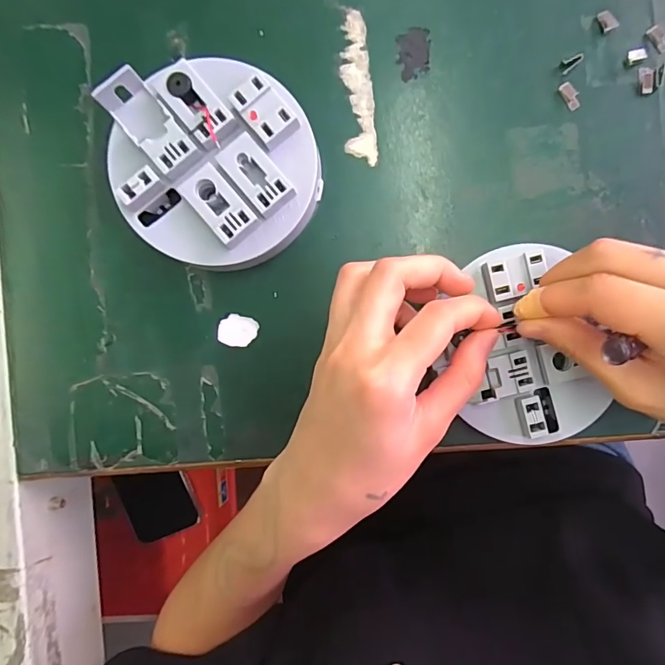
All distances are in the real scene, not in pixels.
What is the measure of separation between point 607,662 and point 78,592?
305mm

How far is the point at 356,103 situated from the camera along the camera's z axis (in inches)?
9.89

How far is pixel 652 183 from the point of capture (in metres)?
0.232

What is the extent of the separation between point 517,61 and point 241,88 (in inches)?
5.95

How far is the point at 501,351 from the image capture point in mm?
217

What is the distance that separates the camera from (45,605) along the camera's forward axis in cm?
27.0

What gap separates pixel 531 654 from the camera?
19.5 centimetres

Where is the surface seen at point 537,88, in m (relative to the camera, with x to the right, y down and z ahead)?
(0.115, -0.135, 0.242)

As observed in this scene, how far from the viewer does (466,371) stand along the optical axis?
19.7 cm

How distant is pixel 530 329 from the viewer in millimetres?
193

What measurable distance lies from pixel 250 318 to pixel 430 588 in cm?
18.0

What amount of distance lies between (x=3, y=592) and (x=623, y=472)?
1.491 ft

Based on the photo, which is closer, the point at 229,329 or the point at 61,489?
the point at 229,329

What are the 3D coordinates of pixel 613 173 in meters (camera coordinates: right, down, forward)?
(0.156, -0.088, 0.234)

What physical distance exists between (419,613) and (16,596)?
0.218 meters

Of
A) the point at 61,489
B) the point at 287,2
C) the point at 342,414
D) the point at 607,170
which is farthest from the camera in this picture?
the point at 61,489

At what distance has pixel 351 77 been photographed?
252 mm

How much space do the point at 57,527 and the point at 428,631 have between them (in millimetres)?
226

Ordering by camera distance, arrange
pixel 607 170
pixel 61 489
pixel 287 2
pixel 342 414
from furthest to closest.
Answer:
1. pixel 61 489
2. pixel 287 2
3. pixel 607 170
4. pixel 342 414

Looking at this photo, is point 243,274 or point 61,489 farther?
point 61,489

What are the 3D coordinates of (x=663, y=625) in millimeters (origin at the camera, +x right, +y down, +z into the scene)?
(162, 143, 192)

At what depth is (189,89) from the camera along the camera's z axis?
23.8 centimetres

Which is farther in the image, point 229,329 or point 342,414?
point 229,329
